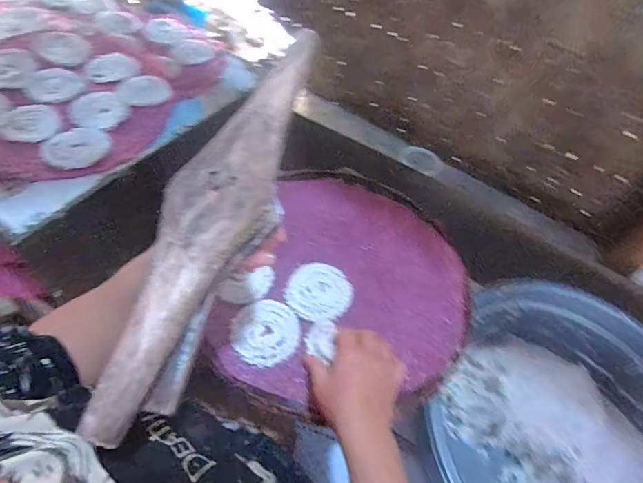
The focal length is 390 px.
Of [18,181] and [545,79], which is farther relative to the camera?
[545,79]

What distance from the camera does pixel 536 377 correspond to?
61.3 centimetres

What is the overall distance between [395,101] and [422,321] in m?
0.556

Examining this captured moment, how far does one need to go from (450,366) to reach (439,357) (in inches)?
0.60

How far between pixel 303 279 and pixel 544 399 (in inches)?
16.76

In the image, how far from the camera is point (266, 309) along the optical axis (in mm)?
480

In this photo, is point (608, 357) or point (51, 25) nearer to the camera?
point (608, 357)

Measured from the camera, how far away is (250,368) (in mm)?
434

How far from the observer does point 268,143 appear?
10.70 inches

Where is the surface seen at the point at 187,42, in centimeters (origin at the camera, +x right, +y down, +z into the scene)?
(-27.6, -40.9, 79.4)

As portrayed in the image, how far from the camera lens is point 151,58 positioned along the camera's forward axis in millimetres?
714

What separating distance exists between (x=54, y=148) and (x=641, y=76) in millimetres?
855

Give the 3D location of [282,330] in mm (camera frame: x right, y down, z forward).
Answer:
(-47, 108, 467)

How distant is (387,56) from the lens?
32.38 inches

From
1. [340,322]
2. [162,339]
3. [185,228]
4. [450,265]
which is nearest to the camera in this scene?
[162,339]

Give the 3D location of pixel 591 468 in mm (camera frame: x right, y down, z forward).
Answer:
(375, 315, 538)

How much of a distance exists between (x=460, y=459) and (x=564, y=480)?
141mm

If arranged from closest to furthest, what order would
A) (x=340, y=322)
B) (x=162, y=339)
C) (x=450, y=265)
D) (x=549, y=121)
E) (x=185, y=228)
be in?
(x=162, y=339) < (x=185, y=228) < (x=340, y=322) < (x=450, y=265) < (x=549, y=121)

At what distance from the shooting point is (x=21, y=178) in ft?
1.722

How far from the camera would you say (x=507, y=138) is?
0.763 meters

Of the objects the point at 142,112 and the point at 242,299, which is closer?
the point at 242,299

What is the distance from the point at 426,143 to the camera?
0.876 metres

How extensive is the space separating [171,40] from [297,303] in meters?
0.639
